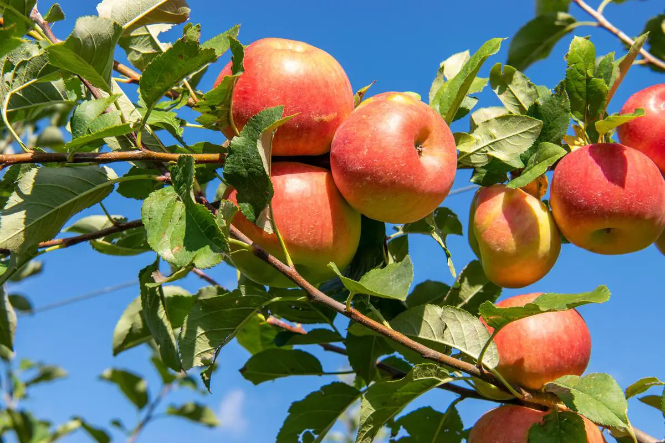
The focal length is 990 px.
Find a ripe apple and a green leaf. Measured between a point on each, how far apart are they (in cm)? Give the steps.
Ripe apple: pixel (295, 92), depth ≈ 60.0 cm
Green leaf: pixel (541, 306), depth ≈ 56.0 cm
Gap across the image ≈ 19.0 cm
Depth gap = 60.0 - 56.0 = 4.0 cm
Straight-line distance = sqrt(gap across the image^2 + depth gap^2) = sqrt(19.0^2 + 4.0^2) = 19.4 cm
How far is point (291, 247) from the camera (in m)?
0.594
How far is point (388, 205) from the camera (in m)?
0.597
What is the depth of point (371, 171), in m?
0.584
